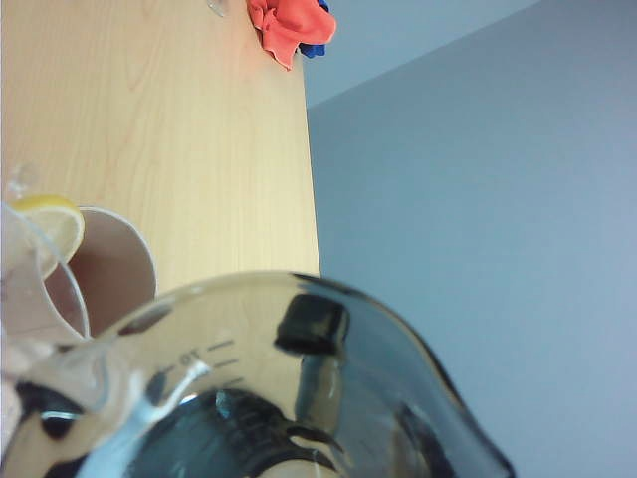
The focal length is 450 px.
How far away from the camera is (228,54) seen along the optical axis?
66.6cm

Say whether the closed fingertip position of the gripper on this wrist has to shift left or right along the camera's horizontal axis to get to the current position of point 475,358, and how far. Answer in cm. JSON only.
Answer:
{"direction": "right", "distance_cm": 51.5}

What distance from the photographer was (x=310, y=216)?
75.1 cm

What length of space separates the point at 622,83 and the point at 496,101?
1.534 ft

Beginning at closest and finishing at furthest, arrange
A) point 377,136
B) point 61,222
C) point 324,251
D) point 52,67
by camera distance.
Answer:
point 61,222
point 52,67
point 324,251
point 377,136

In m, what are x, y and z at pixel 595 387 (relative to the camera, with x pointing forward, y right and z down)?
(1.303, 0.779, 0.431)

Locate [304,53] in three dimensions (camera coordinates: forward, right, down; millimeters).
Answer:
(903, -40, -366)

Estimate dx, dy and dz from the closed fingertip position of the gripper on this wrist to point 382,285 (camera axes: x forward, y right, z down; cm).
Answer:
(174.8, 24.8, 15.8)

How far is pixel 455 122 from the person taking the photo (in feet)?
6.763

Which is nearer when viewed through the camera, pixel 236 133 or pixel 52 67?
pixel 52 67

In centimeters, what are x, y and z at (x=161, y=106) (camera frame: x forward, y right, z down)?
(48.5, -17.3, -14.0)

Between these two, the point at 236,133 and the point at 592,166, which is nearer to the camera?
the point at 236,133

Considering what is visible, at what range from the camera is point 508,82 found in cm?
200.1

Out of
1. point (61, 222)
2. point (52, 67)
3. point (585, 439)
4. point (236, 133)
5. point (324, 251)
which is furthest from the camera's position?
point (324, 251)

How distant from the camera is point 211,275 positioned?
1.557 feet

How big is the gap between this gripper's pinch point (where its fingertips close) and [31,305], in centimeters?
17.9

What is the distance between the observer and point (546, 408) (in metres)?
1.345

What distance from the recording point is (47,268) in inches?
8.70

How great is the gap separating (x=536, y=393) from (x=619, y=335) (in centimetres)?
29.4

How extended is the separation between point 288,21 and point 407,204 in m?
1.271

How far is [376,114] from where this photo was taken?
7.841ft

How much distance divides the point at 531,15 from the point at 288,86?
1.769 m

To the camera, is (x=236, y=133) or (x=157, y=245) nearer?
(x=157, y=245)

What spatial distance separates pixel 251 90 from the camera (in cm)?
69.6

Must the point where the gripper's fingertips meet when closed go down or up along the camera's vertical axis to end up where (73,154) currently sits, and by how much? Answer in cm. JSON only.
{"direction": "up", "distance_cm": 10.3}

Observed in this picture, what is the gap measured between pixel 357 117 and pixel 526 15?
2.990ft

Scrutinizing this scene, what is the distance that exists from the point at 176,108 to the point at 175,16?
142mm
